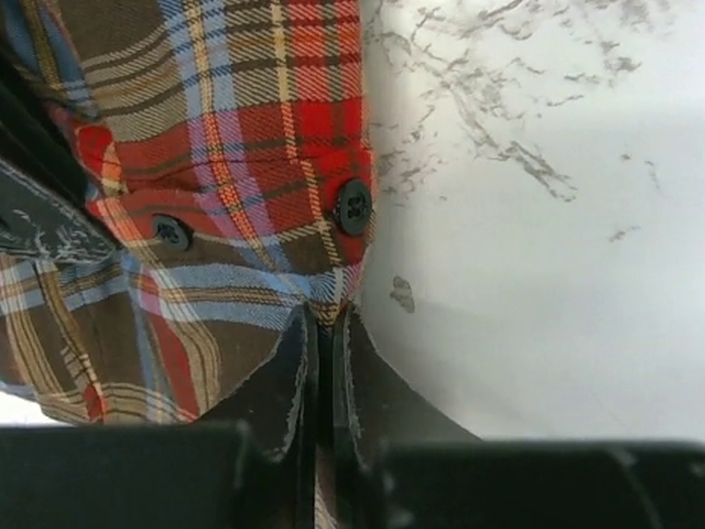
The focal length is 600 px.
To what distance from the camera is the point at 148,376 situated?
0.786 feet

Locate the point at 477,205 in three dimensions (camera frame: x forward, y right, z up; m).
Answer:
(0.147, 0.031, 0.014)

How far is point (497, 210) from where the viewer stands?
0.145 meters

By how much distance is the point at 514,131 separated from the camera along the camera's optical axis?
0.445ft

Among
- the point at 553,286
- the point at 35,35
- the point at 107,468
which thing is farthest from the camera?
the point at 35,35

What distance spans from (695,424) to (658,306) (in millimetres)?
28

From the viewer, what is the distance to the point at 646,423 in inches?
5.52

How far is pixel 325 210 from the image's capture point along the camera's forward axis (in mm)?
134

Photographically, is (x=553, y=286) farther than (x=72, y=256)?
No

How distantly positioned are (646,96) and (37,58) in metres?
0.185

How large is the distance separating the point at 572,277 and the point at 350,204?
5.4 centimetres

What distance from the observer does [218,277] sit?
0.551 feet

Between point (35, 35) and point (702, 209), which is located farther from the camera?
point (35, 35)

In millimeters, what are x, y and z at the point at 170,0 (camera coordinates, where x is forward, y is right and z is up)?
(136, -43, 62)

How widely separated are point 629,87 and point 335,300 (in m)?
0.077

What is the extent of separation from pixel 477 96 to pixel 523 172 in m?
0.021

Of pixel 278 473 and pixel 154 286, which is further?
pixel 154 286

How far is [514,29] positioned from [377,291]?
3.20 inches

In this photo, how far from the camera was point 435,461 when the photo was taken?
33 millimetres

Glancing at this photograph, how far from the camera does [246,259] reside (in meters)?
0.153

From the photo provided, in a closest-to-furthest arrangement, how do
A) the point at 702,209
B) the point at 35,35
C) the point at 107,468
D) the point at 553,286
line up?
the point at 107,468, the point at 702,209, the point at 553,286, the point at 35,35

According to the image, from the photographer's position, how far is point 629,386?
0.140m

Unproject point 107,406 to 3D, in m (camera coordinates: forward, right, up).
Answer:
(0.269, -0.112, -0.065)
